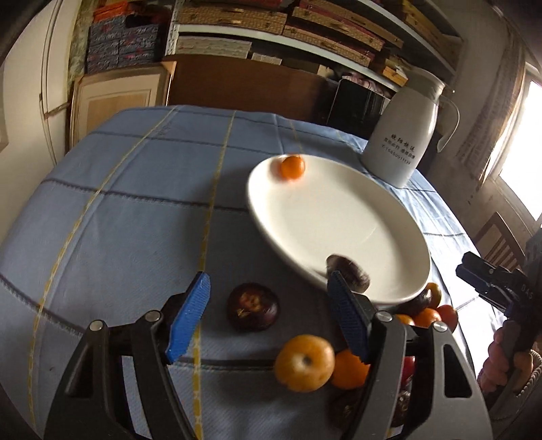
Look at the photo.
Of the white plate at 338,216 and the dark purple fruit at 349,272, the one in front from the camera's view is the dark purple fruit.
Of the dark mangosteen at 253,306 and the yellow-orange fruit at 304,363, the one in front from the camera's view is the yellow-orange fruit.
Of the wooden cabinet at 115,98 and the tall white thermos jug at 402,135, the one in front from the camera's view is the tall white thermos jug.
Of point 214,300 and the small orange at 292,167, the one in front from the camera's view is point 214,300.
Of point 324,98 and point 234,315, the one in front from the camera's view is point 234,315.
